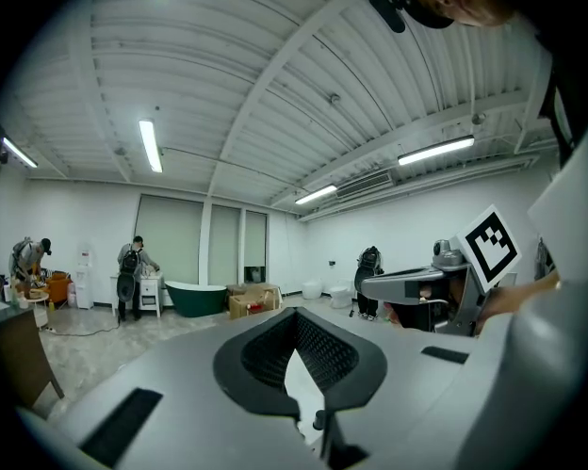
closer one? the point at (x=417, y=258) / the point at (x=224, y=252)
the point at (x=417, y=258)
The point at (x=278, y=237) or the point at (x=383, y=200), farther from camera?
the point at (x=278, y=237)
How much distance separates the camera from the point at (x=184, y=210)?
288 cm
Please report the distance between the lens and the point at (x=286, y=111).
140 cm
